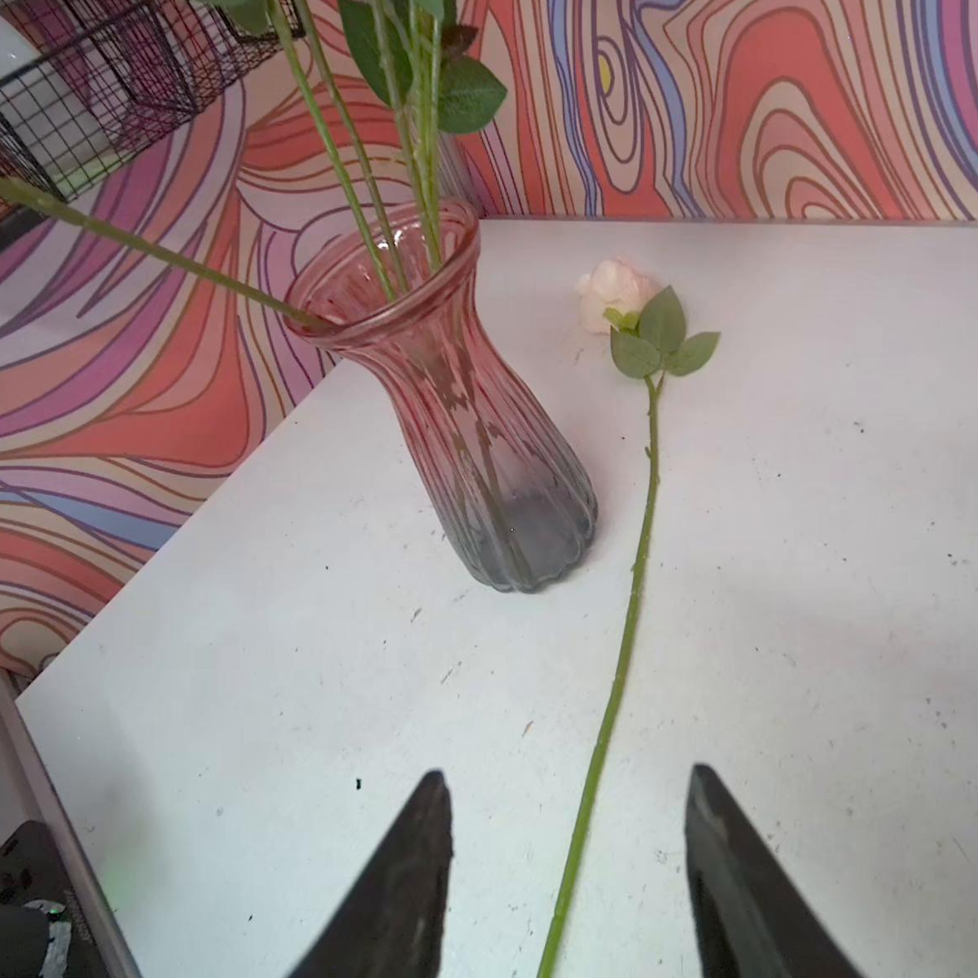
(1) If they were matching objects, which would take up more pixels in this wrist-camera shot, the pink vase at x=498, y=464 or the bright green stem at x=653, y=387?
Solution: The pink vase
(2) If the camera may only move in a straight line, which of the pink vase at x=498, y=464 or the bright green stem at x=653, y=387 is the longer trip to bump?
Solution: The bright green stem
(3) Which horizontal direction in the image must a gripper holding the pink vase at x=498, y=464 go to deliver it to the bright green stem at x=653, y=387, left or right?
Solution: Right
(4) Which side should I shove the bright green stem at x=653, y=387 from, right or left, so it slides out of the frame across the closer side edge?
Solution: Left
